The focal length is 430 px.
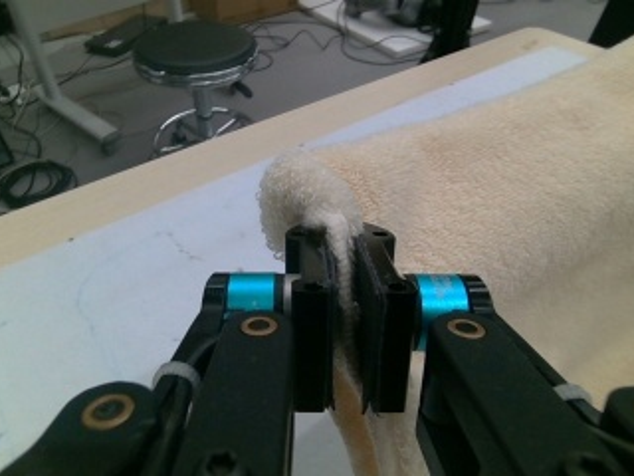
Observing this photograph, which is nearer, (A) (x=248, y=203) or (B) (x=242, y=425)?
(B) (x=242, y=425)

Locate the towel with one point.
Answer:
[545,199]

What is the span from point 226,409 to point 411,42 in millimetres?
2302

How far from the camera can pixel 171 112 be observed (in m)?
1.649

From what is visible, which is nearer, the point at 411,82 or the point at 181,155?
the point at 181,155

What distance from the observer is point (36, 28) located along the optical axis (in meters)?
1.470

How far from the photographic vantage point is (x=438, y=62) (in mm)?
527

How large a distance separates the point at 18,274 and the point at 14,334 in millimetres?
48

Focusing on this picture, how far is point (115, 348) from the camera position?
23.2cm

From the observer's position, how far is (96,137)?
1430mm

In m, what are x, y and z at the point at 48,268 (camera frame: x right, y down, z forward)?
(-0.174, 0.020, 0.268)

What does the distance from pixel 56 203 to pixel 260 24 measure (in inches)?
86.74

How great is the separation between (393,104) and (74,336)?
1.188ft

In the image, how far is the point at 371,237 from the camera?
0.346ft

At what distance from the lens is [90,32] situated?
1.982 metres

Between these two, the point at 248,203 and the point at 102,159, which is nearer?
the point at 248,203

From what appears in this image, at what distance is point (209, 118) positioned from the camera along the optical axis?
1239 millimetres

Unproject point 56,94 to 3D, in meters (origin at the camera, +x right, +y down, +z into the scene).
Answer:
(-0.966, -0.533, 1.535)
